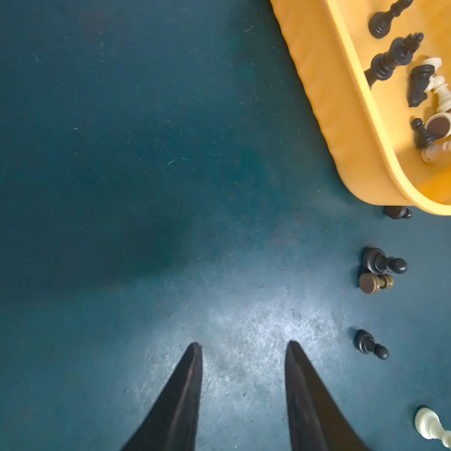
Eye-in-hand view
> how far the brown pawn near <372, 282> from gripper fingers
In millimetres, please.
about 144 millimetres
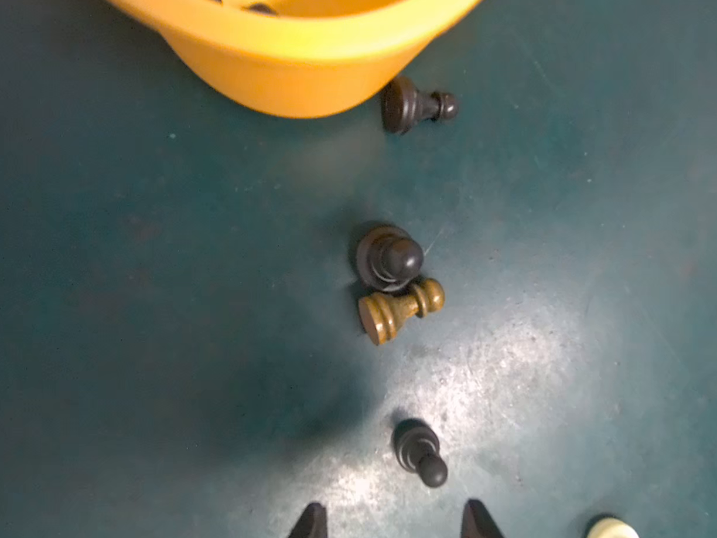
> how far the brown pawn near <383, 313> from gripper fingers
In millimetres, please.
about 55 millimetres
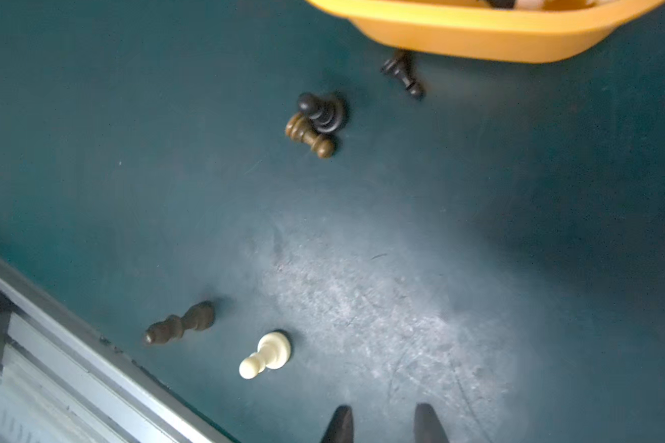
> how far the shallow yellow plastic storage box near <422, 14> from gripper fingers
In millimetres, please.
about 126 millimetres
